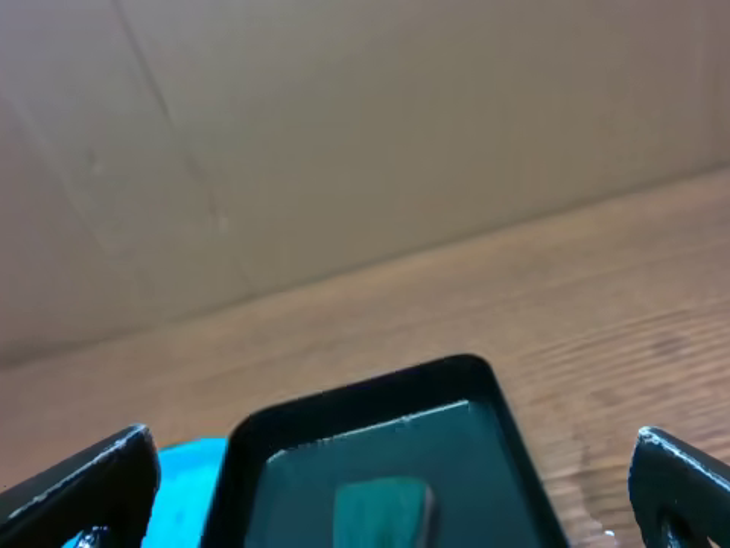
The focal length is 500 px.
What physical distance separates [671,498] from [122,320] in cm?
70.2

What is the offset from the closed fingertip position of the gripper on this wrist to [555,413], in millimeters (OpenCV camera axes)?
(125, 60, 232)

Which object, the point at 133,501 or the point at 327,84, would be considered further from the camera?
the point at 327,84

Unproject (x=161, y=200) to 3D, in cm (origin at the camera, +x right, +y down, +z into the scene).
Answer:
(-23.9, -8.8, 59.6)

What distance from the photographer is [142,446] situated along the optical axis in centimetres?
9.3

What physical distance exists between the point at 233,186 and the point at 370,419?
34.8 cm

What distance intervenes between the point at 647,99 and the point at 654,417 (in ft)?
1.370

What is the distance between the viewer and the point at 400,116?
1.830 feet

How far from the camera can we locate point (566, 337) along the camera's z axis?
39.6 centimetres

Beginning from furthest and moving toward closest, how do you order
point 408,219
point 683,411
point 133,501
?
point 408,219
point 683,411
point 133,501

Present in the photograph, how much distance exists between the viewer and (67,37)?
51.1 centimetres

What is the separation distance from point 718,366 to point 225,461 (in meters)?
0.335

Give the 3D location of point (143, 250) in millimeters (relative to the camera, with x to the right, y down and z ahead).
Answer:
(-273, -29, 626)

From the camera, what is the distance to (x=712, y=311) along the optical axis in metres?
0.366

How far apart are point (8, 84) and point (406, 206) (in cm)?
44.6

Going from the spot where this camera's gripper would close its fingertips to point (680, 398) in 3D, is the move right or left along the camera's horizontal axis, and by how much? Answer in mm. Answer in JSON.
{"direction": "right", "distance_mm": 198}

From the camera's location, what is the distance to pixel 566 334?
39.8 cm

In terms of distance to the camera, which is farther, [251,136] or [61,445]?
[251,136]

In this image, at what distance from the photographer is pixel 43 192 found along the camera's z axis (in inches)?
23.11

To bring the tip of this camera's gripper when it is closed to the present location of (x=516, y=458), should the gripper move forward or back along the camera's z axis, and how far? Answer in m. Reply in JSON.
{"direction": "forward", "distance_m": 0.194}

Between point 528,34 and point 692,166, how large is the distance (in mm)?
276

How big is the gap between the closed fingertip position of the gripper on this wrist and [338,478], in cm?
25.9

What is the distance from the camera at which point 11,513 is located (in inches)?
2.52

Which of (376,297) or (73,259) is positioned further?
(73,259)

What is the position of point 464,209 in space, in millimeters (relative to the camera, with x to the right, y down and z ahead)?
(126, -81, 613)

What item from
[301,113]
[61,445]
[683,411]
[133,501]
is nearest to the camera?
[133,501]

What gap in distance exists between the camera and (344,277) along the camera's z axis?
2.082ft
